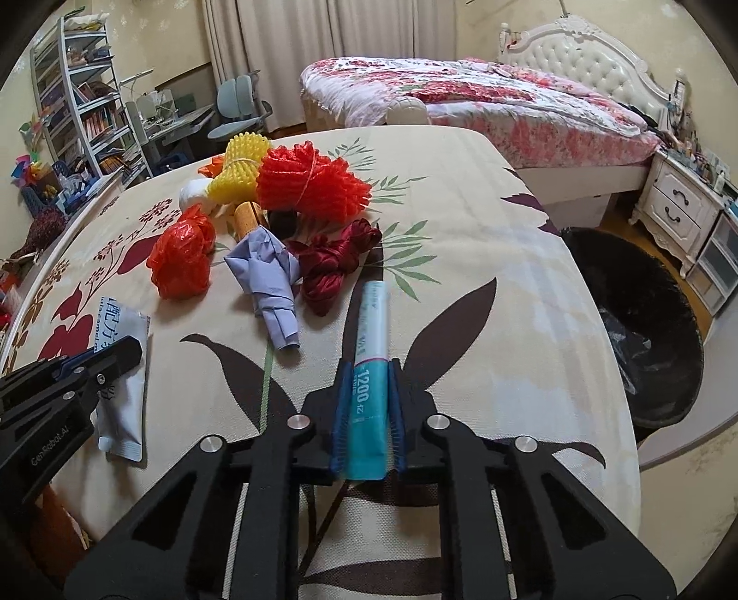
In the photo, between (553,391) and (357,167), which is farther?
(357,167)

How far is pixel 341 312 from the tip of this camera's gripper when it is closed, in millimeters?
41

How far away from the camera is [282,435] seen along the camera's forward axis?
0.222ft

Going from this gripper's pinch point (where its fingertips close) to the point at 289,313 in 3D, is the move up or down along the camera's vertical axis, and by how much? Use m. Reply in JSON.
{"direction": "up", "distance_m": 0.029}

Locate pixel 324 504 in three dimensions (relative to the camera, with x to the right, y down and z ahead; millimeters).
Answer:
(-18, 83, 92)

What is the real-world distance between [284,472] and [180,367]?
0.400 ft

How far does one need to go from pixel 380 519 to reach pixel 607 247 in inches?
16.40

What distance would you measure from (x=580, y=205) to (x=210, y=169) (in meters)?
1.395

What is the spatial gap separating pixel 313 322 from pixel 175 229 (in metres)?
0.112

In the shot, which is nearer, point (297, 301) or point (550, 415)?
point (550, 415)

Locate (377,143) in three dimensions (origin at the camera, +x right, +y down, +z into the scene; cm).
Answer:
(0.9, -19.3, 32.0)

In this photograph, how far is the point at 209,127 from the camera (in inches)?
79.40

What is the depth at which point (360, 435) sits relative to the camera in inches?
3.83

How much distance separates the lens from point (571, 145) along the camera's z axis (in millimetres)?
700

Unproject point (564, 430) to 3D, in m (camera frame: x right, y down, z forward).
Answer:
(0.093, 0.063, 0.102)

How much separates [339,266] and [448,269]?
0.218 feet

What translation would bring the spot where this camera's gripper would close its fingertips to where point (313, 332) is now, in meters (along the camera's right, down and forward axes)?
(-0.031, -0.019, 0.017)

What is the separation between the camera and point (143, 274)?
19.8cm

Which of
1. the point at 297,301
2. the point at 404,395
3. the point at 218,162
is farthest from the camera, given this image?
the point at 218,162

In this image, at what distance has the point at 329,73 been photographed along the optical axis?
4.128ft

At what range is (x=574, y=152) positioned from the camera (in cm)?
72.8

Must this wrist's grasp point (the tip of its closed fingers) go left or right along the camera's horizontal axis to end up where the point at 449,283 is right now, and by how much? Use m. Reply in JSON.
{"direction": "right", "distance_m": 0.045}

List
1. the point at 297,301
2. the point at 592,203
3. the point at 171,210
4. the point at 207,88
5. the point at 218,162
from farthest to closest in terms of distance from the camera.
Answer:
1. the point at 207,88
2. the point at 592,203
3. the point at 171,210
4. the point at 218,162
5. the point at 297,301

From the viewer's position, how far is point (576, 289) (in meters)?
0.157

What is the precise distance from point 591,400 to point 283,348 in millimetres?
166

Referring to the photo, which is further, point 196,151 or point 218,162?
point 196,151

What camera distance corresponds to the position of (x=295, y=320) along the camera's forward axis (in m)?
0.135
